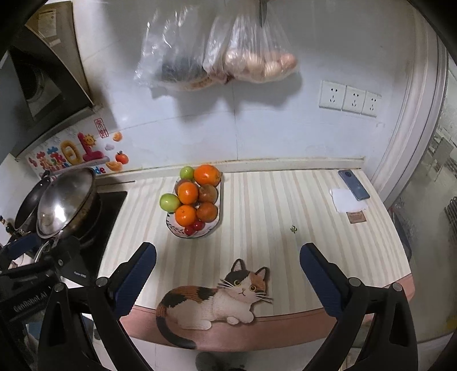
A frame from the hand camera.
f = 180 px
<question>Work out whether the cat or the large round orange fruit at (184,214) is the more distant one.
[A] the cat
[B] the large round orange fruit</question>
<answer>[B]</answer>
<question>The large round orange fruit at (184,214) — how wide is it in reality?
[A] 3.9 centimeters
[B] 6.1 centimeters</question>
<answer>[B]</answer>
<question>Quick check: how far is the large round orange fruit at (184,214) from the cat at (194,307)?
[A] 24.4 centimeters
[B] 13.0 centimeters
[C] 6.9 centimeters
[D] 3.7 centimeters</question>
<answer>[A]</answer>
